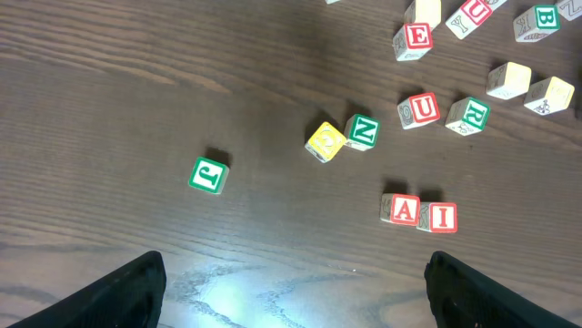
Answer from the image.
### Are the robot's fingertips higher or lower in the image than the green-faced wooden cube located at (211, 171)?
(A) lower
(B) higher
A

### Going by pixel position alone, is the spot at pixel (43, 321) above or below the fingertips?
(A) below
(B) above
A

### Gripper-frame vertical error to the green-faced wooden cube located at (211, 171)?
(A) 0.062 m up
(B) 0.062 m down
B

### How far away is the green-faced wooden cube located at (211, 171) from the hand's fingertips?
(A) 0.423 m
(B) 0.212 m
B

